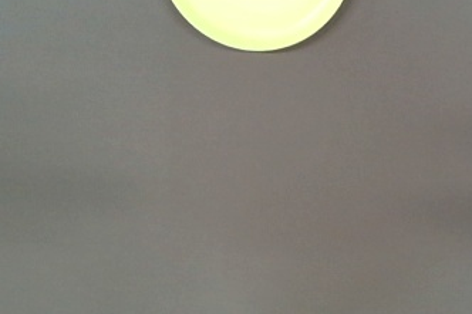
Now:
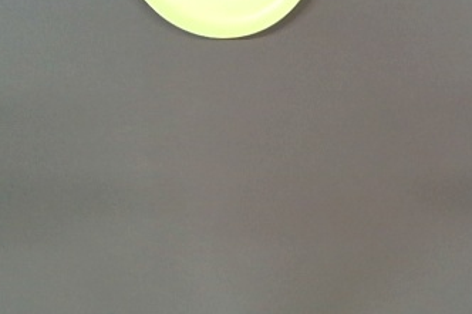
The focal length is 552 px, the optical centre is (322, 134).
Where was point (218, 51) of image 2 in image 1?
[246, 63]
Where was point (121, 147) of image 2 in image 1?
[141, 152]
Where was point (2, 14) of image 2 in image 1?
[32, 14]
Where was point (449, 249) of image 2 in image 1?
[460, 270]
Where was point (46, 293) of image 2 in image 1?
[53, 294]
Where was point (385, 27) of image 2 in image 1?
[412, 49]
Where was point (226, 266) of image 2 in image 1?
[237, 276]
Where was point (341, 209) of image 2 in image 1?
[356, 225]
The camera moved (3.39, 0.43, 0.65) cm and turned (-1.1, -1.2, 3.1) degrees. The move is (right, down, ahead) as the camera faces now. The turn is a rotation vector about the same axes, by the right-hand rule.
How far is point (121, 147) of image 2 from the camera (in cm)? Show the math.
Same point in image 1: (141, 152)
Lens distortion: small
Corrected for the turn = (141, 152) rotated by (1.1, 1.2, -3.1) degrees = (155, 151)
Disparity in x = 155 - 121 = 34 px
Pixels from centre = 155 - 322 = -167 px
Depth = (focal length · move right - pixels from centre · move ahead) / disparity = (552 · 3.39 - (-167) · 0.65) / 34 = (1871.28 - (-108.55)) / 34 = 1979.83 / 34 = 58.2 cm
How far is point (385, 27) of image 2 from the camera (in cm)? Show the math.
Same point in image 1: (412, 49)
Lens distortion: small
Corrected for the turn = (412, 49) rotated by (1.1, 1.2, -3.1) degrees = (419, 33)
Disparity in x = 419 - 385 = 34 px
Pixels from centre = 419 - 322 = 97 px
Depth = (focal length · move right - pixels from centre · move ahead) / disparity = (552 · 3.39 - 97 · 0.65) / 34 = (1871.28 - 63.05) / 34 = 1808.23 / 34 = 53.2 cm
